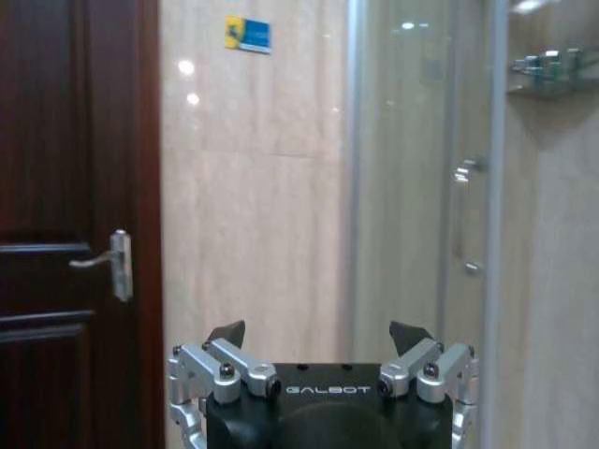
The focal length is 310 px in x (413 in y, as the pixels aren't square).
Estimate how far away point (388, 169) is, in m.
0.76
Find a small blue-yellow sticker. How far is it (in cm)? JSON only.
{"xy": [246, 35], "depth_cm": 83.4}
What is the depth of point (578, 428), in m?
1.07
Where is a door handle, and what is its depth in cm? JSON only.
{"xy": [119, 253], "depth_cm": 85.9}
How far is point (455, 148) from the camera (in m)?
0.55
